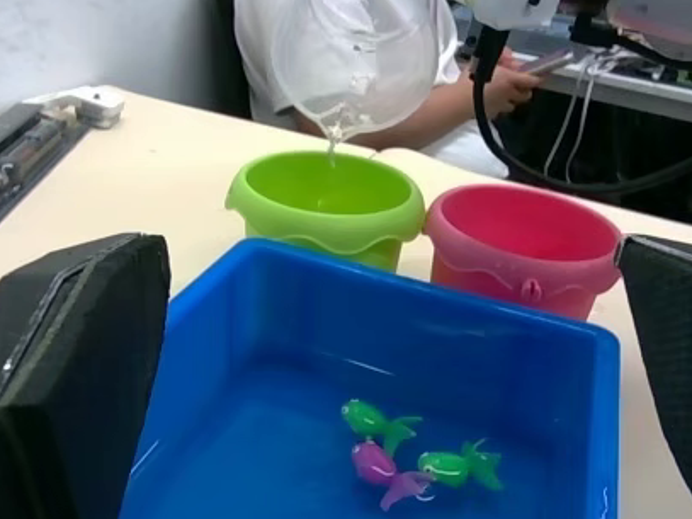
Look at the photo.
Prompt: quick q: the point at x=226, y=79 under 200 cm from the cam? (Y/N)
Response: Y.

